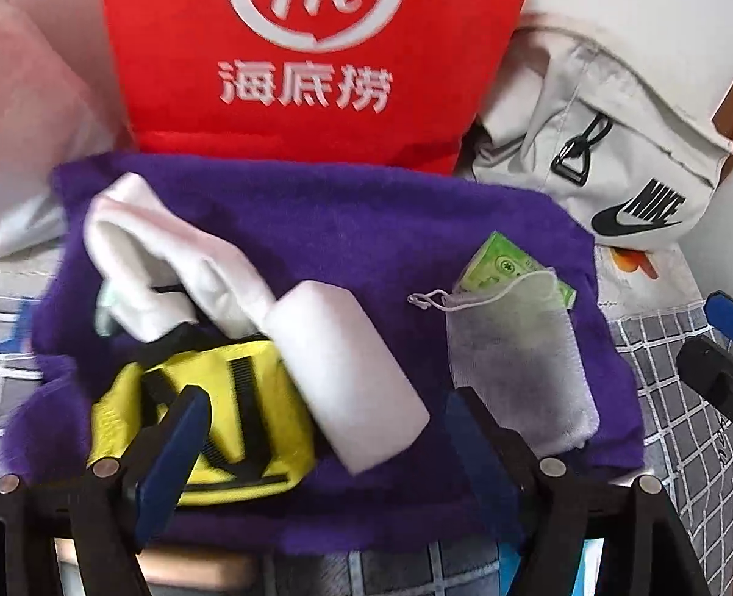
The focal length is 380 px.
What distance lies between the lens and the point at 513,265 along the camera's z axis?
23.0 centimetres

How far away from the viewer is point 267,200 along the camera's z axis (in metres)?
0.229

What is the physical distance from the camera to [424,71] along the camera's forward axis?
18.3 cm

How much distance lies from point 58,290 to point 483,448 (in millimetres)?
204

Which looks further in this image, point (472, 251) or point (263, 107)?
point (472, 251)

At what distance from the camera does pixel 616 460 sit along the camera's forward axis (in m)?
0.167

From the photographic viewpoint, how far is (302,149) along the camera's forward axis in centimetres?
22.3

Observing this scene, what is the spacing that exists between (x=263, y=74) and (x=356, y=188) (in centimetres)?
9.5

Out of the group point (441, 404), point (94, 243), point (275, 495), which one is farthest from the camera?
point (441, 404)

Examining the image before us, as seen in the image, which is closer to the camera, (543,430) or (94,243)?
(94,243)

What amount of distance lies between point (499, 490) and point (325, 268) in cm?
17.4

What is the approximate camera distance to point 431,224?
25.6cm

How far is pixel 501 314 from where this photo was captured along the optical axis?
209 millimetres

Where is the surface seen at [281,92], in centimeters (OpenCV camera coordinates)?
(-4.5, -11.6, 18.4)

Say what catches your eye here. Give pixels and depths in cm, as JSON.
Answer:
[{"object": "purple fleece towel", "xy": [354, 228], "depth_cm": 24.4}, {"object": "yellow pouch", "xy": [220, 418], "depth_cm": 15.3}, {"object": "white rectangular foam block", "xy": [344, 371], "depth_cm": 14.7}]

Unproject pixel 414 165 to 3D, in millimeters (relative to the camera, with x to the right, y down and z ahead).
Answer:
(34, -91, 246)

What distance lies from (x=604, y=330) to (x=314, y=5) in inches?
10.37

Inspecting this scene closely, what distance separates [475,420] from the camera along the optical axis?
94mm
